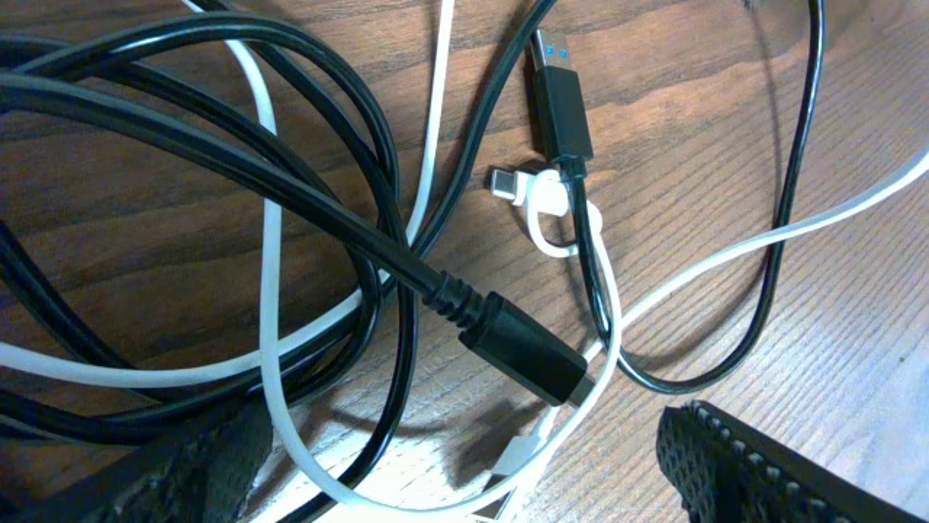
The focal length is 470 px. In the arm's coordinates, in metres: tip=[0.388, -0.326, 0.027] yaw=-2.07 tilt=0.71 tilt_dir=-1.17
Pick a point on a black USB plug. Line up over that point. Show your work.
Black USB plug: pixel (556, 82)
Going straight down, the gripper lands at: (407, 399)
Gap right in the picture ≈ 0.041 m
Gap up in the picture ≈ 0.090 m
Picture right, in the arm's axes = (cos(yaw), sin(yaw)) = (cos(-2.07), sin(-2.07)) = (-0.479, -0.878)
Picture up, in the arm's axes = (-sin(yaw), cos(yaw)) = (0.878, -0.479)
Move = gap right · picture right + gap up · picture up = 0.041 · (-0.479, -0.878) + 0.090 · (0.878, -0.479) = (0.059, -0.079) m
Goal = tip + move = (0.388, -0.326) + (0.059, -0.079) = (0.447, -0.405) m
Distance to move = √(0.059² + (-0.079)²) = 0.099 m
Already lined up (within 0.02 m)? 0.099 ≥ 0.02, so no
